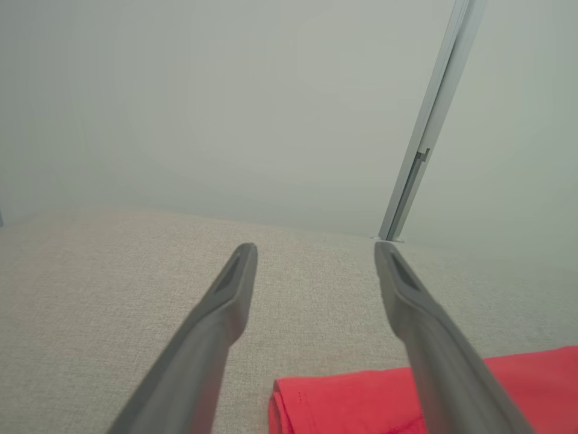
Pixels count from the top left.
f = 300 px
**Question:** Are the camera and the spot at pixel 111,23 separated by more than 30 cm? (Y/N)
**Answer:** Y

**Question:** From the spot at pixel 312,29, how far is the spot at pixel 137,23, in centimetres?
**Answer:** 32.6 cm

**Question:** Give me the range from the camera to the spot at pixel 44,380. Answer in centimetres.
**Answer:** 20.2 cm

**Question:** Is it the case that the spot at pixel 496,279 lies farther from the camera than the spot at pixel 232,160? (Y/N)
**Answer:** N

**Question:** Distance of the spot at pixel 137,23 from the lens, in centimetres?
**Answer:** 57.2 cm

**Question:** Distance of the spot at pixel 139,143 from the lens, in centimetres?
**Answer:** 66.2 cm

